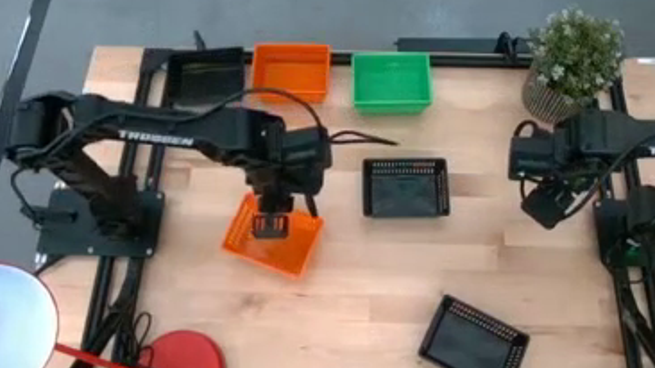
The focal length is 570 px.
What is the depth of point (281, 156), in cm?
79.0
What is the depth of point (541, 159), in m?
0.79
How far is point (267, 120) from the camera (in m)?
0.81
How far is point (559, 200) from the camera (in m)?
0.90
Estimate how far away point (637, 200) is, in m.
0.92
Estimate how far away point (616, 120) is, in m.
0.72
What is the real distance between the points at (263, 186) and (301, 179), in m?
0.06
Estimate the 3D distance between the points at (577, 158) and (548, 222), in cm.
16.8
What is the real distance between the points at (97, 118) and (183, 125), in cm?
9.9
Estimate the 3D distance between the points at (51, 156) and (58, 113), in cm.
6.8
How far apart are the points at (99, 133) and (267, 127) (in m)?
0.22
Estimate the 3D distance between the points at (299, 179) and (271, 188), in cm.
4.6
